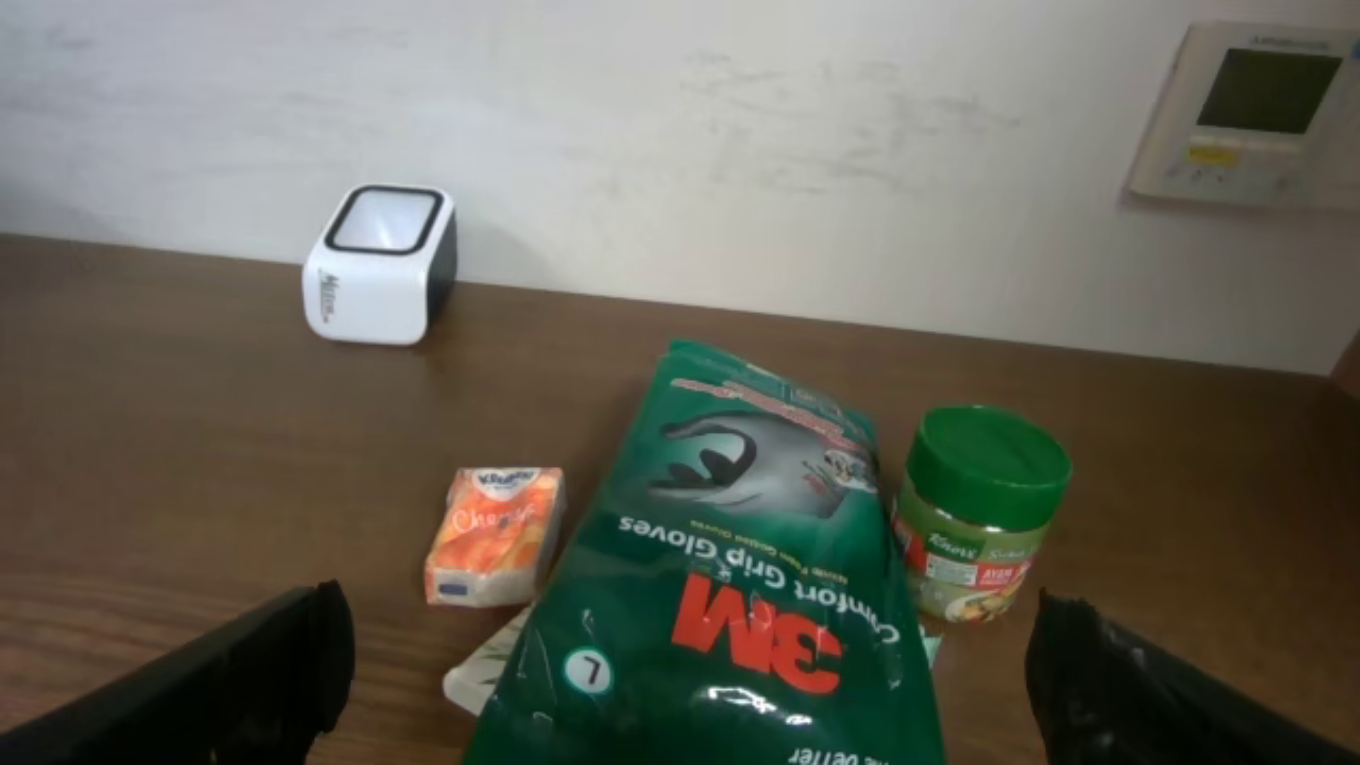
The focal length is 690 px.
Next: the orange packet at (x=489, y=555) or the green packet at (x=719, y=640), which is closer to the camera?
the green packet

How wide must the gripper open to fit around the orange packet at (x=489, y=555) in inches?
About 2.1 inches across.

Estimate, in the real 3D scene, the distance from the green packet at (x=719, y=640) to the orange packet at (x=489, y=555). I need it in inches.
About 5.0 inches.

